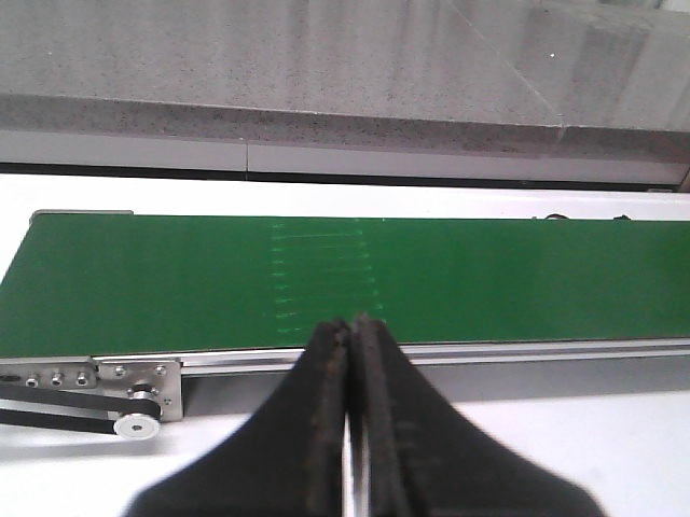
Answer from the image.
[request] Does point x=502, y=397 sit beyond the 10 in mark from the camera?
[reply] yes
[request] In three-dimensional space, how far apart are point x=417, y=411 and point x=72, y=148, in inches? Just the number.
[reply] 23.8
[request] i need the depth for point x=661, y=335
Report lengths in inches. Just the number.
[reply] 16.0
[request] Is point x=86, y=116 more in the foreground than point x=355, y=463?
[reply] no
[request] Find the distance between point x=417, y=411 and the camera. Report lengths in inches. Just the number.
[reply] 3.0
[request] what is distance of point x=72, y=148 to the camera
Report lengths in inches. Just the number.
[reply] 23.0
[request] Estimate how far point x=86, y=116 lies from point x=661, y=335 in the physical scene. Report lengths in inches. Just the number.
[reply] 22.4
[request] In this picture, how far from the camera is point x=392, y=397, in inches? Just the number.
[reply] 3.2
